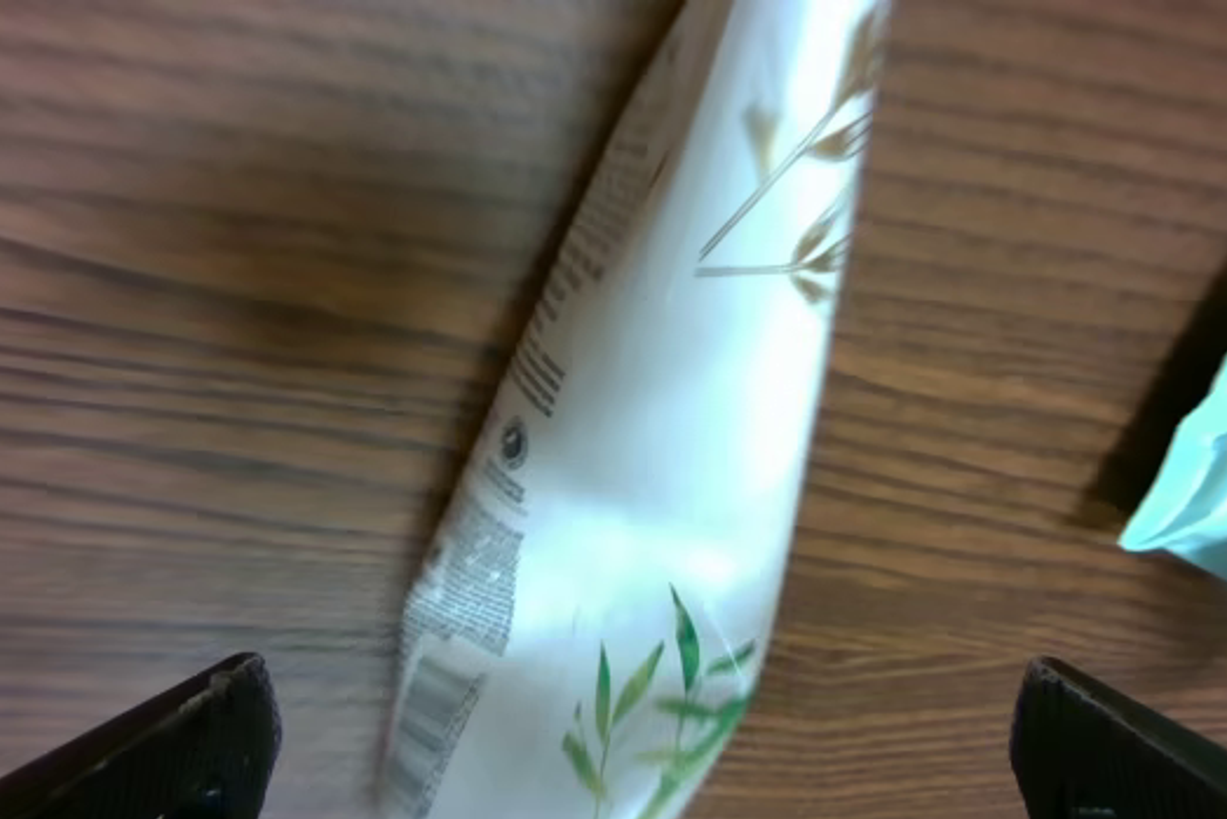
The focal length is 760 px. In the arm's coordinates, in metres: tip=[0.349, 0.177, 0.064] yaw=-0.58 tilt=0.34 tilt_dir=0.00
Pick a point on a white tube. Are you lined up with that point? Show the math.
White tube: pixel (592, 601)
Where the gripper would land: (588, 594)
Offset right in the picture ~ 0.000 m
Offset up in the picture ~ -0.002 m
Picture right, in the arm's axes = (cos(yaw), sin(yaw)) = (cos(-0.58), sin(-0.58)) = (0.836, -0.548)
Picture up, in the arm's axes = (-sin(yaw), cos(yaw)) = (0.548, 0.836)
Move = offset right * picture right + offset up * picture up = 0.000 * (0.836, -0.548) + (-0.002) * (0.548, 0.836) = (-0.001, -0.002) m
Target = tip + move = (0.349, 0.177) + (-0.001, -0.002) = (0.348, 0.175) m
Distance to move = sqrt((-0.001)**2 + (-0.002)**2) = 0.002 m
Lined up (within 0.02 m)? 0.002 < 0.02, so yes
